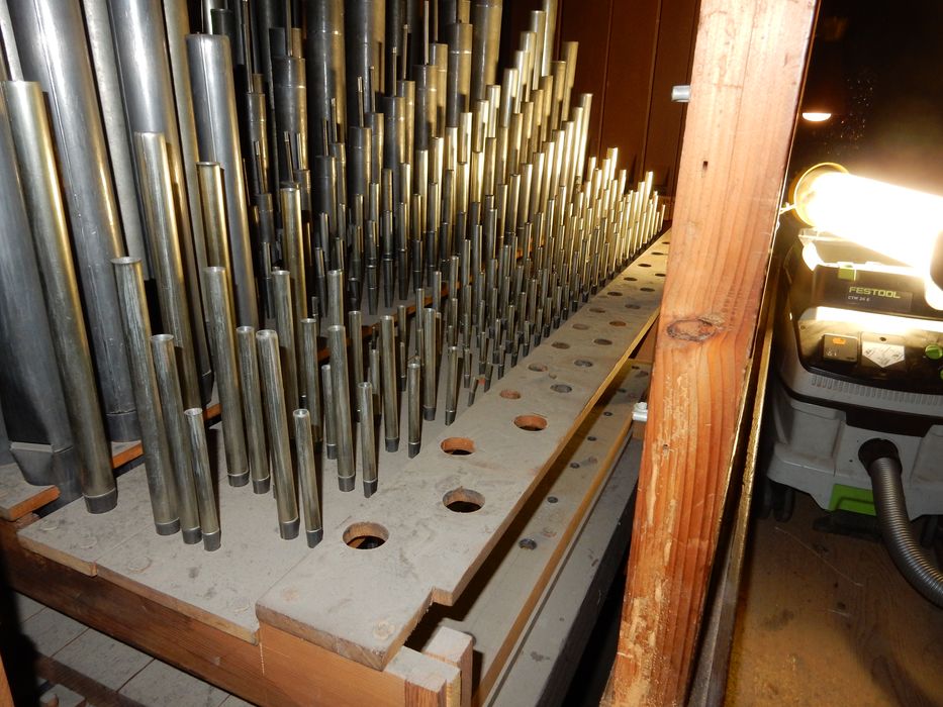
Measure how far the spot at (85, 603) and the tall metal pipe located at (223, 154) are from each other. about 54.3 cm
Measure how far the spot at (787, 37) and the spot at (680, 369) are from each other. about 25.4 cm
The tall metal pipe located at (223, 154) — depth? about 96.5 cm
So how far away from us is the spot at (787, 37) in this picture? about 54.7 cm
quick q: the spot at (680, 369) farther from cam than the spot at (85, 603)? no
